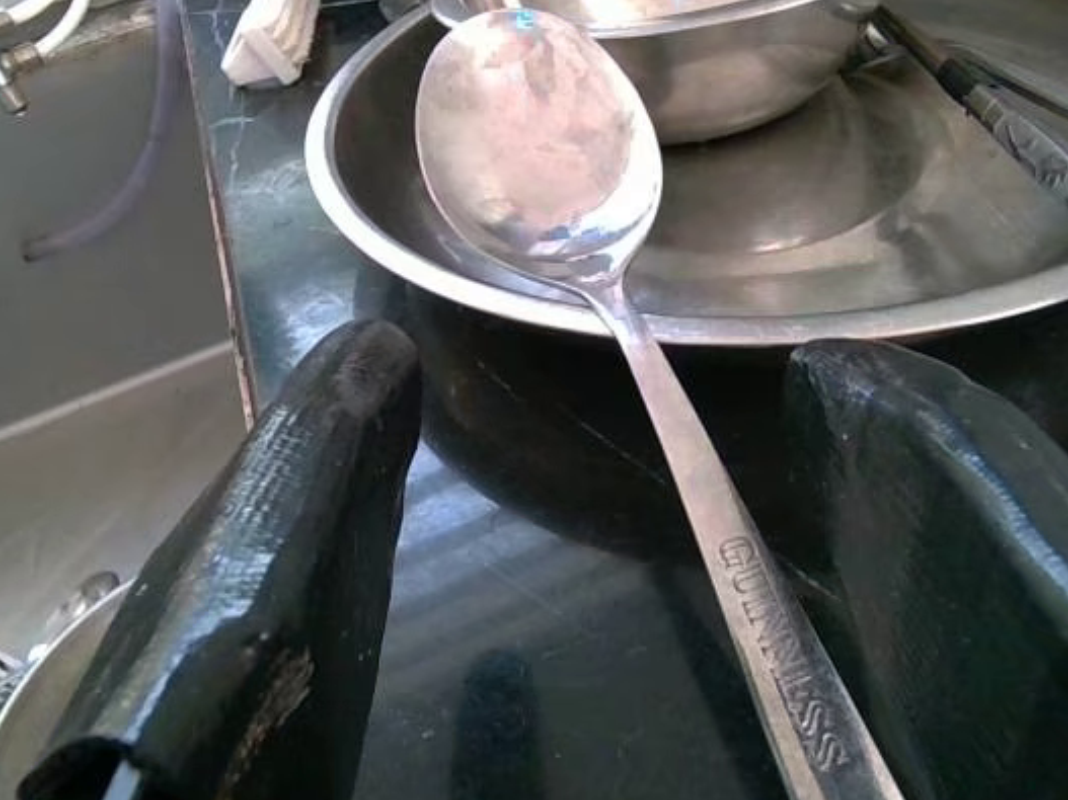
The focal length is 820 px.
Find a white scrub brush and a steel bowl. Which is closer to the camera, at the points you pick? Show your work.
White scrub brush: at (270, 43), depth ≈ 29.2 cm
Steel bowl: at (698, 27), depth ≈ 16.4 cm
Compare the depths: 16.4 < 29.2
Closer to the camera: steel bowl
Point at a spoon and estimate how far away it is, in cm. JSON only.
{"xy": [536, 134], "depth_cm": 14.6}
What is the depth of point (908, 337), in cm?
10.9
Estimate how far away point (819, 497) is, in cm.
9.4
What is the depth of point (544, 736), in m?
0.102
